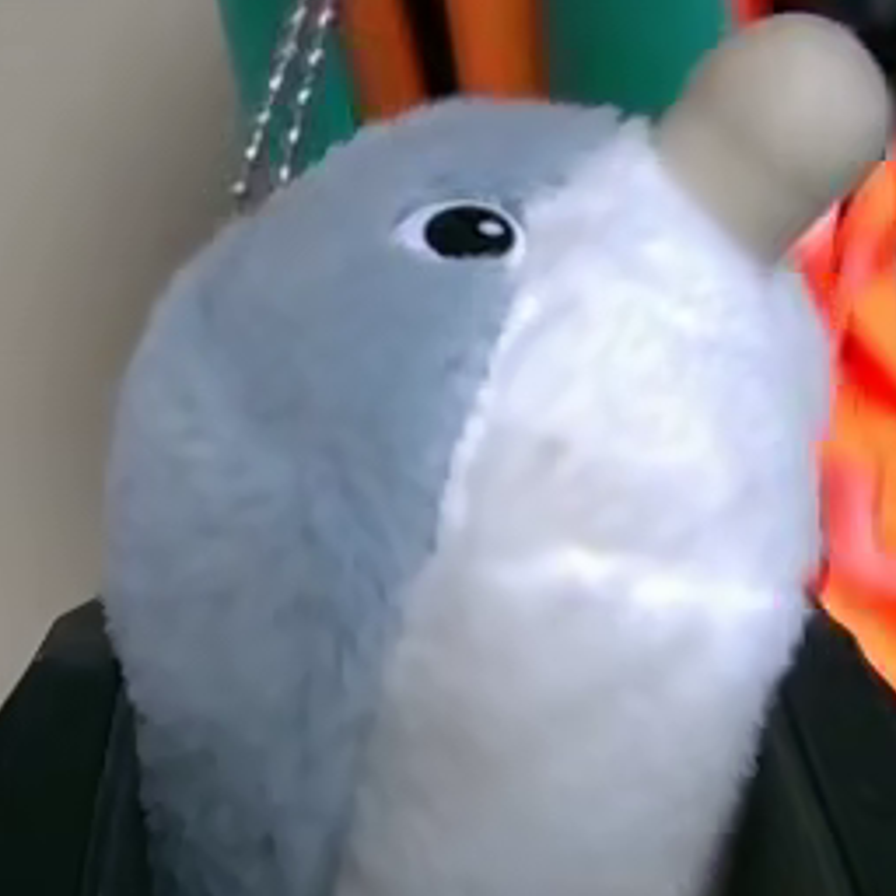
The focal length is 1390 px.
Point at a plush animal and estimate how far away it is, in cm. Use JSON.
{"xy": [470, 421], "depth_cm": 8.6}
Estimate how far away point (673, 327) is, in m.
0.090
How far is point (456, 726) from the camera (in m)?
0.088
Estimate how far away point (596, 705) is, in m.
0.088
